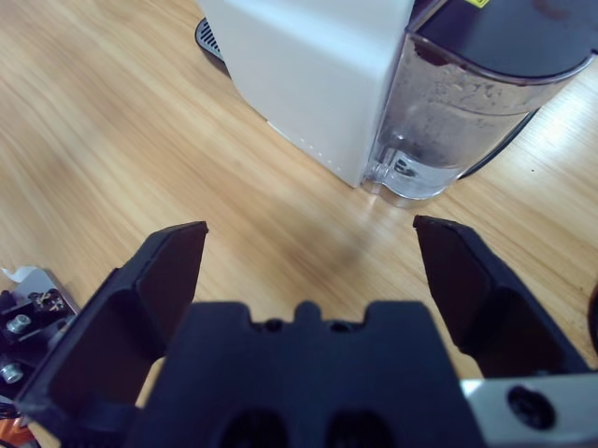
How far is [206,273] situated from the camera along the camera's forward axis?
0.894 ft

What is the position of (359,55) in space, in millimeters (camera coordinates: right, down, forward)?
(27, -94, 143)

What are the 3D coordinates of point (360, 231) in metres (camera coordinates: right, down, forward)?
(0.052, -0.005, 0.273)

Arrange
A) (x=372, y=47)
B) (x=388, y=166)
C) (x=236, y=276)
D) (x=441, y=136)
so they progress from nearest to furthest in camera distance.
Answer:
(x=372, y=47) < (x=441, y=136) < (x=388, y=166) < (x=236, y=276)

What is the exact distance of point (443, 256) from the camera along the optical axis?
10.1 centimetres

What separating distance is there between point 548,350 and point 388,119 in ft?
0.497

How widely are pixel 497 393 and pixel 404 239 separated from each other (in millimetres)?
233

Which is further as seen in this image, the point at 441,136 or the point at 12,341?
the point at 12,341

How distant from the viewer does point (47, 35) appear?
0.370m

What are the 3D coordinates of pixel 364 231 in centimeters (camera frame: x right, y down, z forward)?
(5.7, -0.6, 27.3)

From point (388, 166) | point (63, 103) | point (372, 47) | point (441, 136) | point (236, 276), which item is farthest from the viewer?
point (63, 103)

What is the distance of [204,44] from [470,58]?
0.306m

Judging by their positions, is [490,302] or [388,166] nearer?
[490,302]

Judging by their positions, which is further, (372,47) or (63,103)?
(63,103)

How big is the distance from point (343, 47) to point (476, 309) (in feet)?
0.463

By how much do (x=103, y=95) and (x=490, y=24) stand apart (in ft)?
1.317

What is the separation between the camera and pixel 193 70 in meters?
0.333

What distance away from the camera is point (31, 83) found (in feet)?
1.147

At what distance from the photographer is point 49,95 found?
0.341 m

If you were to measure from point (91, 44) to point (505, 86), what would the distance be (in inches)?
19.00

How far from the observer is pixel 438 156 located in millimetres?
178

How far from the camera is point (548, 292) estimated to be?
0.247 m

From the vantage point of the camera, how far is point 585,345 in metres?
0.234
